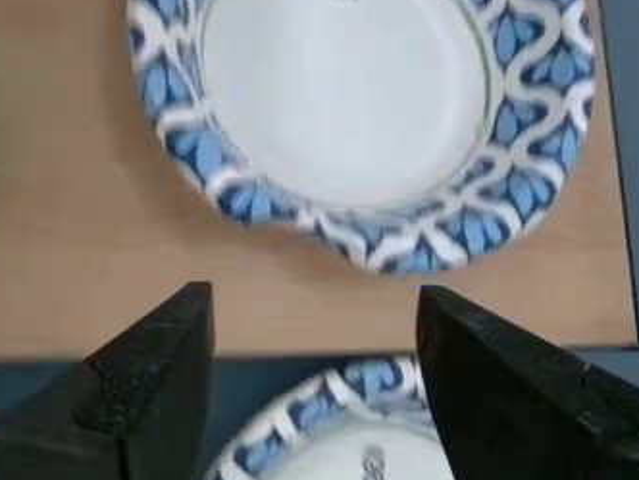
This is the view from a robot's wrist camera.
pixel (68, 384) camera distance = 6.7 cm
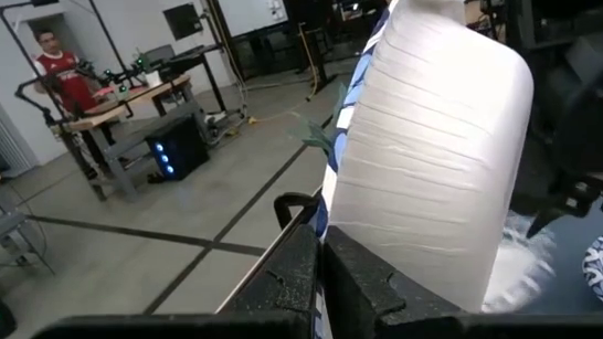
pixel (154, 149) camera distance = 320.7 cm
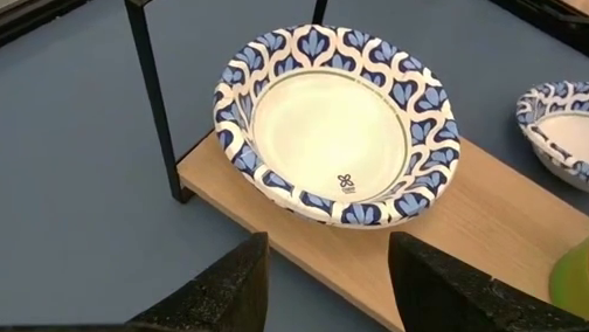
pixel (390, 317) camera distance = 26.1 cm
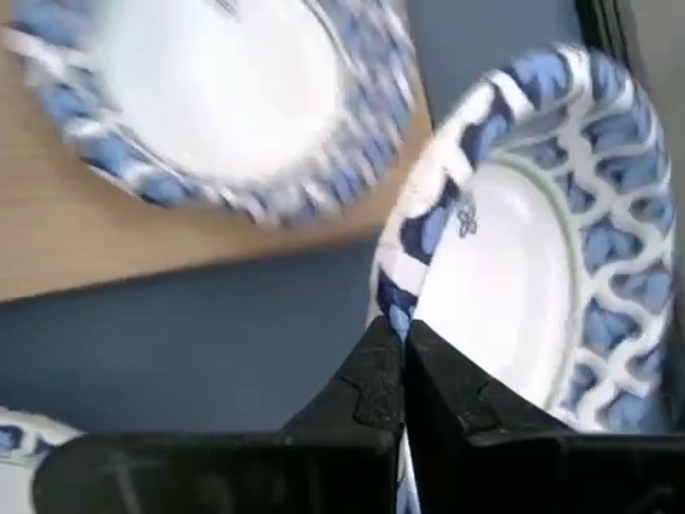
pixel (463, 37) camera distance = 38.2 cm
